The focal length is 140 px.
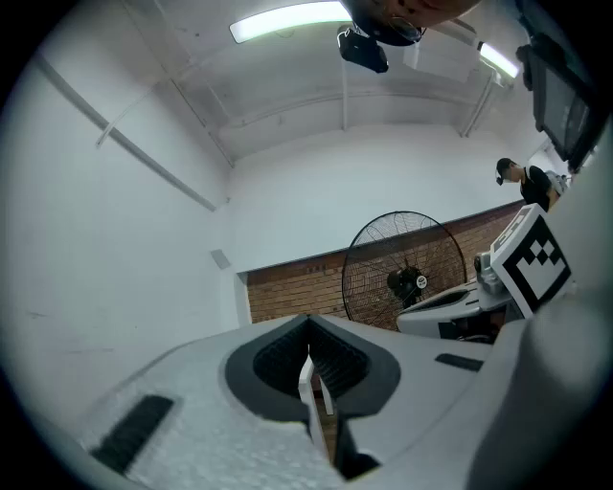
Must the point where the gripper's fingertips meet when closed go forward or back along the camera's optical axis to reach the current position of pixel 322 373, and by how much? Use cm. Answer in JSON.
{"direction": "back", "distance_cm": 2.7}

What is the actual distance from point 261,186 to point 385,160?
153.0 cm

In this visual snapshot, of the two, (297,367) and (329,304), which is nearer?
(297,367)

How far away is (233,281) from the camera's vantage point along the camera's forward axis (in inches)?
51.88

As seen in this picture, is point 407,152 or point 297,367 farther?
point 407,152

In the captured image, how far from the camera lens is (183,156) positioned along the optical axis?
980mm

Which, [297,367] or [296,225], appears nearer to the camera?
[297,367]

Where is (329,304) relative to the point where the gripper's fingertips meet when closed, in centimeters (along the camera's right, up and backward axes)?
(20.7, -51.5, -119.1)

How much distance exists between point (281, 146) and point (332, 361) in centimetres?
228.3

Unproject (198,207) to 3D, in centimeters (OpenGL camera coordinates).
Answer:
(-109.1, 38.2, -122.9)

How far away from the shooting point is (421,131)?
1496 mm

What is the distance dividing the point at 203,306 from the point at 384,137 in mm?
2827

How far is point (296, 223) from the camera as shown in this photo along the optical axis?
141.7 cm

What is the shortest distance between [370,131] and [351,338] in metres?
2.417

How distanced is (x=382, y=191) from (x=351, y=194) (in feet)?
1.114

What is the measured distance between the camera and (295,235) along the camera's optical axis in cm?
138.6

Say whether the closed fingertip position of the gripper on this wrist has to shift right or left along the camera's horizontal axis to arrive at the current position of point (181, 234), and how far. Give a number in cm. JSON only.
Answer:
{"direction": "left", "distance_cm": 105.5}

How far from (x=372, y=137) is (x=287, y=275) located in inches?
81.39

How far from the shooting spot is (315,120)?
156.0 cm

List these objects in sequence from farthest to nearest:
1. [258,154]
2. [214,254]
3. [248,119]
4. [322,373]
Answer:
[258,154] > [248,119] > [214,254] > [322,373]

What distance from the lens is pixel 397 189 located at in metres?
1.326

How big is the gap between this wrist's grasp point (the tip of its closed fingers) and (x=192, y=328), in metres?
1.286

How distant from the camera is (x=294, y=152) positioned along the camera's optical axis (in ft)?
5.597

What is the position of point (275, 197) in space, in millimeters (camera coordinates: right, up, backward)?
(-357, 532, -1549)

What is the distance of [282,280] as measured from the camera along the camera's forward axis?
1.447 meters

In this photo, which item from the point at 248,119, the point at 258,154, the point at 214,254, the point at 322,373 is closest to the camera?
the point at 322,373

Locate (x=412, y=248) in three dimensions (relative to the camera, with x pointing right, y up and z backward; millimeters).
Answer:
(908, -29, -1090)
